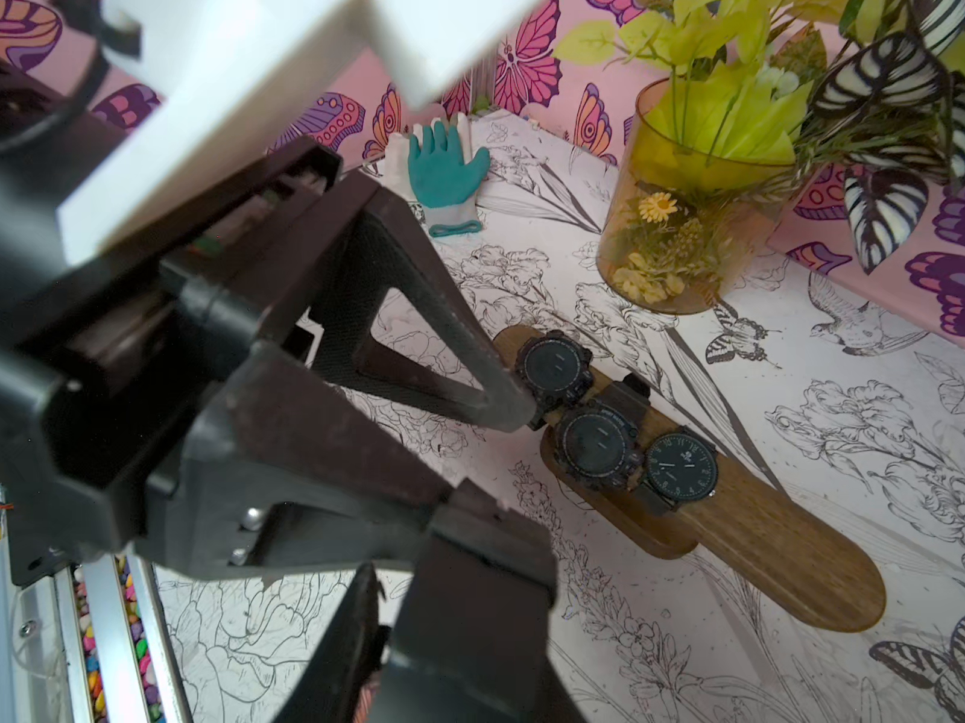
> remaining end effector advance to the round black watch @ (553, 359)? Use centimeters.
About 19.7 cm.
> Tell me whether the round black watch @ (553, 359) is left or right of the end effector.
Right.
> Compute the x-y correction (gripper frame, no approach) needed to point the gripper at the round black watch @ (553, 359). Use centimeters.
Right by 8.7 cm, then down by 4.5 cm.
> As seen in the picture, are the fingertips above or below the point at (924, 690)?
Above.
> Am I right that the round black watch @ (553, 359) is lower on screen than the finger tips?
No.
